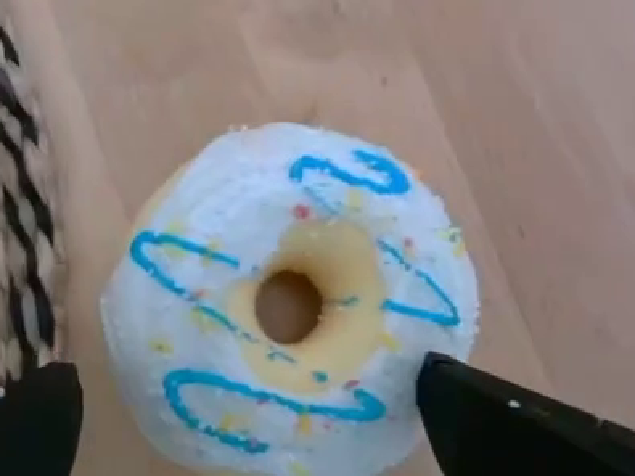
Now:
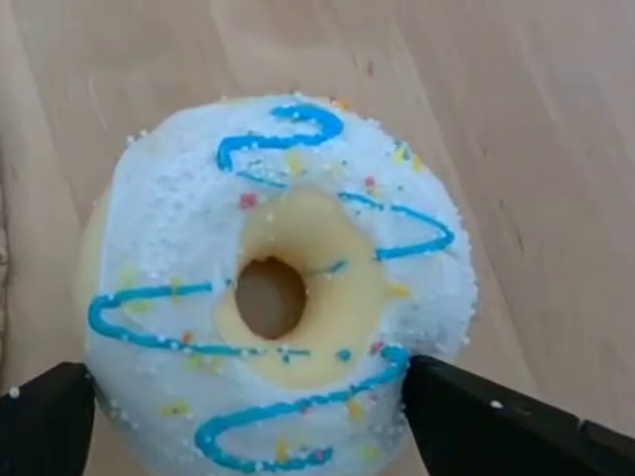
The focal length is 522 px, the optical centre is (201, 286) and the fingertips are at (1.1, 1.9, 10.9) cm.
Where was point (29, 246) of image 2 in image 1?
[84, 247]
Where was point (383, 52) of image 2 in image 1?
[395, 65]
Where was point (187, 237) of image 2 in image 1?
[240, 218]
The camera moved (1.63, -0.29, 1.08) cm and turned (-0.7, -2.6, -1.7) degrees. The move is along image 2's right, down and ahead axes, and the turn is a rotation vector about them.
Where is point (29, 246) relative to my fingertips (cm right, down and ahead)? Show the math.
In image 1: (84, 247)
Lens distortion: small
Without the rotation = (84, 247) rotated by (0.7, 2.6, 1.7) degrees = (110, 238)
Parallax in x = 110 - 29 = 81 px
Pixels from centre = 110 - 201 = -91 px
Depth = (focal length * move right - pixels from centre * move ahead) / parallax = (522 * 1.63 - (-91) * 1.08) / 81 = (850.86 - (-98.28)) / 81 = 949.14 / 81 = 11.7 cm
Right of the camera = (x - centre x) * depth / focal length = (29 - 201) * 11.7 / 522 = -3.9 cm
Down from the camera = (y - centre y) * depth / focal length = (246 - 286) * 11.7 / 522 = -0.9 cm
Offset = (right, down, depth) - fingertips = (-3.9, -0.9, 11.7) - (1.1, 1.9, 10.9) = (-5.0, -2.8, 0.8) cm
Between the fingers? no
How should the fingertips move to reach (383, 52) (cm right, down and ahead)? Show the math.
In image 1: (395, 65)
Lens distortion: small
Without the rotation = (395, 65) rotated by (0.7, 2.6, 1.7) degrees = (430, 60)
Parallax in x = 430 - 383 = 47 px
Pixels from centre = 430 - 201 = 229 px
Depth = (focal length * move right - pixels from centre * move ahead) / parallax = (522 * 1.63 - 229 * 1.08) / 47 = (850.86 - 247.32) / 47 = 603.54 / 47 = 12.8 cm
Right of the camera = (x - centre x) * depth / focal length = (383 - 201) * 12.8 / 522 = 4.5 cm
Down from the camera = (y - centre y) * depth / focal length = (52 - 286) * 12.8 / 522 = -5.7 cm
Offset = (right, down, depth) - fingertips = (4.5, -5.7, 12.8) - (1.1, 1.9, 10.9) = (3.4, -7.6, 1.9) cm
Between the fingers? no
